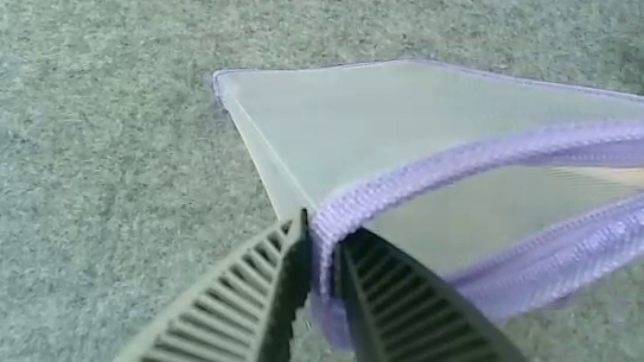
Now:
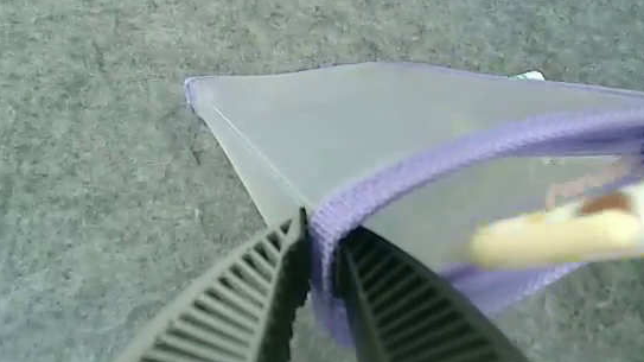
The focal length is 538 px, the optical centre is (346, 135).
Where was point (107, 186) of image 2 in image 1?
[200, 199]
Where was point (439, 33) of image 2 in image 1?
[527, 61]
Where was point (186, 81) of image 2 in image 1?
moved
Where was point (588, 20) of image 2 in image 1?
out of view
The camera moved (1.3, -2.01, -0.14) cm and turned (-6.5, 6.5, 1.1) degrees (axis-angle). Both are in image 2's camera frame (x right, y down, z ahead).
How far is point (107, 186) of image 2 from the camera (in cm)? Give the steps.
Same point in image 1: (200, 199)
Lens distortion: small
Without the rotation = (200, 199) rotated by (6.5, -6.5, -1.1) degrees = (134, 142)
Disparity in y = 142 - 186 = -44 px
Pixels from centre = 142 - 135 = 7 px
Depth = (focal length · move down - pixels from centre · move ahead) / disparity = (538 · (-2.01) - 7 · (-0.14)) / (-44) = (-1081.38 - (-0.98)) / (-44) = -1080.4 / (-44) = 24.6 cm
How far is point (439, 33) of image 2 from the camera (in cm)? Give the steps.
Same point in image 1: (527, 61)
Lens distortion: small
Without the rotation = (527, 61) rotated by (6.5, -6.5, -1.1) degrees = (462, -2)
Disparity in y = -2 - 33 = -35 px
Pixels from centre = -2 - 135 = -137 px
Depth = (focal length · move down - pixels from centre · move ahead) / disparity = (538 · (-2.01) - (-137) · (-0.14)) / (-35) = (-1081.38 - 19.18) / (-35) = -1100.56 / (-35) = 31.4 cm
